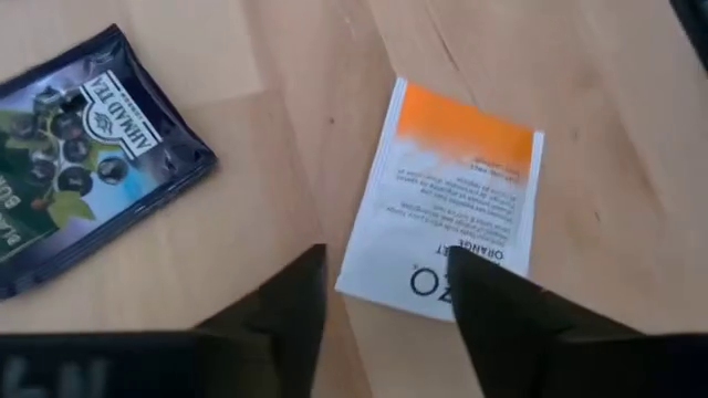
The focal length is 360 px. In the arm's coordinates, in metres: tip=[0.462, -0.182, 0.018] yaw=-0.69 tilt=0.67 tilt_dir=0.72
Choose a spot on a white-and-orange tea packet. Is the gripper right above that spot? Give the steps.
White-and-orange tea packet: pixel (450, 187)
Where the gripper would land: (379, 271)
Gap right in the image ≈ 0.026 m
Gap up in the image ≈ 0.031 m
Image right, in the arm's axes = (cos(yaw), sin(yaw)) = (cos(-0.69), sin(-0.69)) = (0.771, -0.637)
Image up, in the arm's axes = (-sin(yaw), cos(yaw)) = (0.637, 0.771)
Move = gap right × image right + gap up × image up = 0.026 × (0.771, -0.637) + 0.031 × (0.637, 0.771) = (0.040, 0.007) m
Goal = tip + move = (0.462, -0.182) + (0.040, 0.007) = (0.502, -0.175) m
Length of the move = √(0.040² + 0.007²) = 0.041 m
Lined up (within 0.02 m)? 0.041 ≥ 0.02, so no
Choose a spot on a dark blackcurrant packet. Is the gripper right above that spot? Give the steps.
Dark blackcurrant packet: pixel (104, 154)
Where the gripper would land: (379, 271)
Gap right in the image ≈ -0.094 m
Gap up in the image ≈ 0.035 m
Image right, in the arm's axes = (cos(yaw), sin(yaw)) = (cos(-0.69), sin(-0.69)) = (0.771, -0.637)
Image up, in the arm's axes = (-sin(yaw), cos(yaw)) = (0.637, 0.771)
Move = gap right × image right + gap up × image up = -0.094 × (0.771, -0.637) + 0.035 × (0.637, 0.771) = (-0.050, 0.087) m
Goal = tip + move = (0.462, -0.182) + (-0.050, 0.087) = (0.412, -0.095) m
Length of the move = √((-0.050)² + 0.087²) = 0.100 m
Lined up (within 0.02 m)? 0.100 ≥ 0.02, so no
